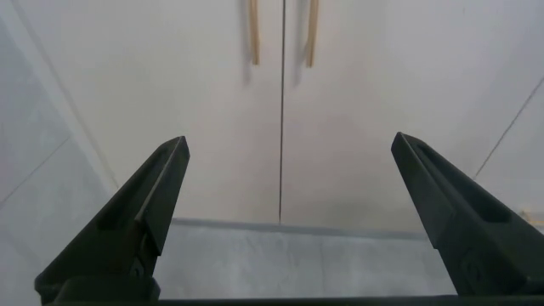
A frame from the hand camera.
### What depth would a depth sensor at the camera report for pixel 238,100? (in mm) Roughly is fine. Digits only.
503

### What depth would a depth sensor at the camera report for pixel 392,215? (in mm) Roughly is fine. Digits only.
702

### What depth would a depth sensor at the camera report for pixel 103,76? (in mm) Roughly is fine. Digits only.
488

